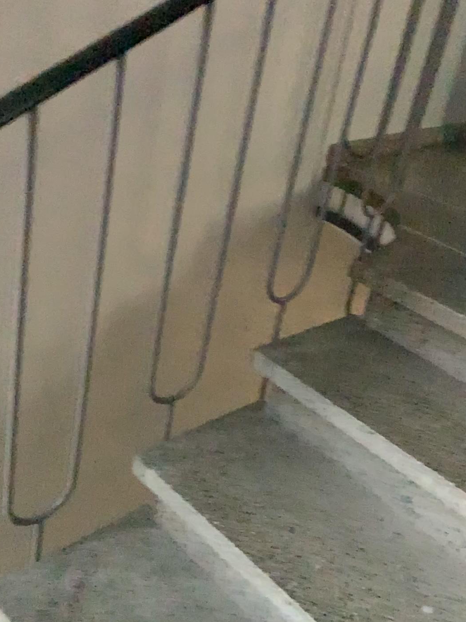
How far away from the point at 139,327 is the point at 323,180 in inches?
29.7

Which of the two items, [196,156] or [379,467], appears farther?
[196,156]

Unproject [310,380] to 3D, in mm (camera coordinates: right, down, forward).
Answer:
(164, 148, 1503)

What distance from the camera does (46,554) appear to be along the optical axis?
78.0 inches

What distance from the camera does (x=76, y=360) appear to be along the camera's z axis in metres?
1.77

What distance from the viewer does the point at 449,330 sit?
5.13ft

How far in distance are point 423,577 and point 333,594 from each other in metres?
0.18

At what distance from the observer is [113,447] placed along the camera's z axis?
2.08 meters

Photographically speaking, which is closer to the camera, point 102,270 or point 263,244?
point 102,270

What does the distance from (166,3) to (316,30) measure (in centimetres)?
64

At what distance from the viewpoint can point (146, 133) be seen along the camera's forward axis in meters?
1.68

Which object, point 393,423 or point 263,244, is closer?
point 393,423

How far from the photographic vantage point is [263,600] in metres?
1.31

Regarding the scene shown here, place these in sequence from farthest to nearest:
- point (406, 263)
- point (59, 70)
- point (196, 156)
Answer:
1. point (196, 156)
2. point (406, 263)
3. point (59, 70)

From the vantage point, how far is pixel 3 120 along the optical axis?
125 cm

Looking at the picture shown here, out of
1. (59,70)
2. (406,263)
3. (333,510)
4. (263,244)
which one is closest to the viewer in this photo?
(59,70)

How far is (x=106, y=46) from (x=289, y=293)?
1248 millimetres

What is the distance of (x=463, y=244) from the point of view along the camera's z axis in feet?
6.47

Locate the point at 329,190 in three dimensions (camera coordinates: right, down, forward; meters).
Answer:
(0.30, -0.37, 2.18)

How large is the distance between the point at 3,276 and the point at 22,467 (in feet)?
1.87

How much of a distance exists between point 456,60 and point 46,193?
207 cm

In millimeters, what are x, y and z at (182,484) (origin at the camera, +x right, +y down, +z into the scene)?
(-98, 340, 1401)

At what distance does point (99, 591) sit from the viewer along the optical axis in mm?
1338
